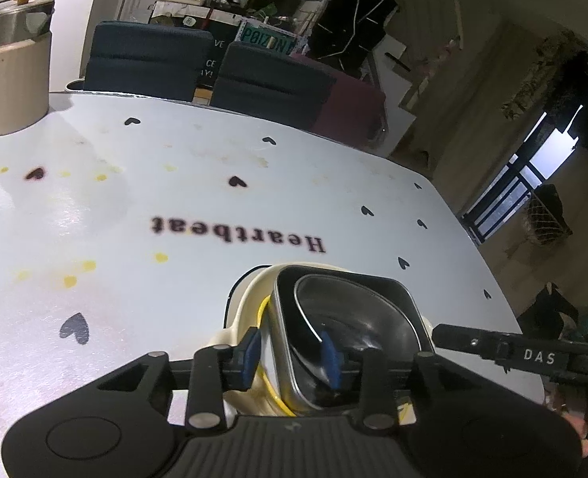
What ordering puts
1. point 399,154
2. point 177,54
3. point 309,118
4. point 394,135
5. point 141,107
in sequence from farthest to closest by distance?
point 399,154, point 394,135, point 309,118, point 177,54, point 141,107

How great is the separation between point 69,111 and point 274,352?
0.505m

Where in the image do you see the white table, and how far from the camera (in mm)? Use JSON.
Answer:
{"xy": [213, 167], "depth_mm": 403}

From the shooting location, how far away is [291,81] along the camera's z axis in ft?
2.753

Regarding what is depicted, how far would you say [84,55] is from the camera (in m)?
1.315

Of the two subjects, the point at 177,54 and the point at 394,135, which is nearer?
the point at 177,54

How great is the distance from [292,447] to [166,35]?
3.030ft

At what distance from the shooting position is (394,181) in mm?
661

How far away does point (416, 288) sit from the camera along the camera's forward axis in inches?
16.32

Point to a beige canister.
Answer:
[13,64]

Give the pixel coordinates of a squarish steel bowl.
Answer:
(356, 325)

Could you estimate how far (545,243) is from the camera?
4.419ft

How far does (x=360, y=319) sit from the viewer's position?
207mm

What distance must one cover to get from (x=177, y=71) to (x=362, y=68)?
150.2cm

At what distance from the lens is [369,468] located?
3.7 centimetres

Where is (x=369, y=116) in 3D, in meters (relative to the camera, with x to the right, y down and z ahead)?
(0.545, -0.903, 1.987)

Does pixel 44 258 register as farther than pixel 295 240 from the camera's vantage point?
No

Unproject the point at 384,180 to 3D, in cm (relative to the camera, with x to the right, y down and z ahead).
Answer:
(19.9, -13.2, 63.1)

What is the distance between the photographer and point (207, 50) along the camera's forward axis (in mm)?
702

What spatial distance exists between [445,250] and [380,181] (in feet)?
0.664
